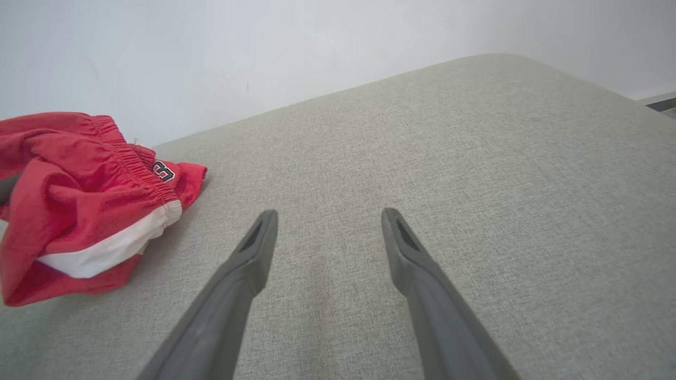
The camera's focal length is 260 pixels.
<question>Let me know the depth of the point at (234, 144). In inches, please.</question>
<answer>About 12.9 in.</answer>
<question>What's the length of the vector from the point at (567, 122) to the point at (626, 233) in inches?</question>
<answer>About 4.9 in.</answer>
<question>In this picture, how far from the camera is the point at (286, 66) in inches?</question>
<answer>About 20.5 in.</answer>
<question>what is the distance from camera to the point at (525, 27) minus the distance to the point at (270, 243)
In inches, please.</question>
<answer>About 16.1 in.</answer>
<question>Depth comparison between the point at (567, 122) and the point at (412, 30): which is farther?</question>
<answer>The point at (412, 30).</answer>
